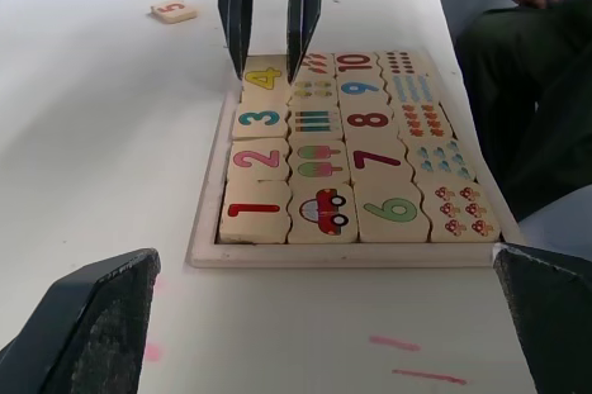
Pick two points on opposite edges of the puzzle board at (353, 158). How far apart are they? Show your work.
Real size: about 13.0 cm
Endpoints: (211, 158), (482, 158)
Size in pixels = 482 - 211 = 271 px
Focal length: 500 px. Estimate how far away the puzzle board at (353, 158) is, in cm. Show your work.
Depth = focal length * real size / size in pixels = 500 * 13.0 / 271 = 24.0 cm
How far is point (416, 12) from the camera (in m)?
0.408
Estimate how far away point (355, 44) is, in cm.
35.5
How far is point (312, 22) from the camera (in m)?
0.278
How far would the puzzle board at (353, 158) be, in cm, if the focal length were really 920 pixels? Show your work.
Depth = focal length * real size / size in pixels = 920 * 13.0 / 271 = 44.1 cm
